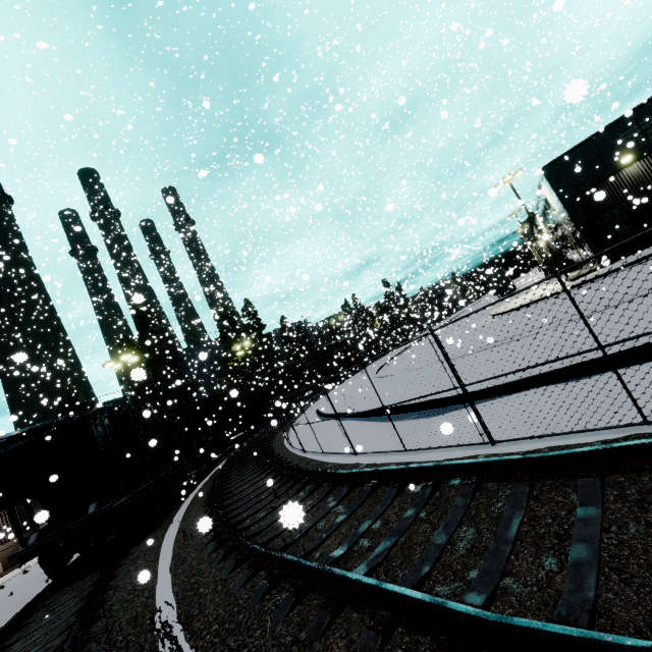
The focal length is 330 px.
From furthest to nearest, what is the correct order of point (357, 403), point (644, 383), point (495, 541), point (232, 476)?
point (357, 403) → point (232, 476) → point (644, 383) → point (495, 541)

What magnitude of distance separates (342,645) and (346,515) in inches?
90.3

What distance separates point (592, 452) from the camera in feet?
10.9

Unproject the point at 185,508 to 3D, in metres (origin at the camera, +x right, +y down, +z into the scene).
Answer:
(-5.33, 6.95, 12.40)

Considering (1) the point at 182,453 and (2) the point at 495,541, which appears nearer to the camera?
(2) the point at 495,541

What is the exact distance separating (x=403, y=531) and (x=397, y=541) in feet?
0.52

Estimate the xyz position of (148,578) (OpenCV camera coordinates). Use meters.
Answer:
(-2.65, 3.75, 4.85)

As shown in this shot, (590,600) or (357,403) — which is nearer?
(590,600)

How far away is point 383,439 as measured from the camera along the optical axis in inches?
341

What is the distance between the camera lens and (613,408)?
15.3ft

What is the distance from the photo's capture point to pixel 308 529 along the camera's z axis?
210 inches

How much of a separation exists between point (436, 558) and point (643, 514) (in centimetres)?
179

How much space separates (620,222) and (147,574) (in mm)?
28870

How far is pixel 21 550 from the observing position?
9.27 metres

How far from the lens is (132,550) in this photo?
9.54 m

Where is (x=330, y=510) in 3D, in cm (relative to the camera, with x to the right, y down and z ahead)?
(8, 320, 564)

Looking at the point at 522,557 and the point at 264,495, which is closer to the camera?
the point at 522,557

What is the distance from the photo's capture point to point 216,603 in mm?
4590

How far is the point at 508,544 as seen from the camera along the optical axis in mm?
3004

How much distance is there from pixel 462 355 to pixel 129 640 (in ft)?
44.9

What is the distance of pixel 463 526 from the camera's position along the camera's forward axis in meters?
3.60

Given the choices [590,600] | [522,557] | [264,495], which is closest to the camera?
[590,600]

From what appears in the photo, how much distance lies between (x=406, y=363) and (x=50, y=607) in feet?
76.2
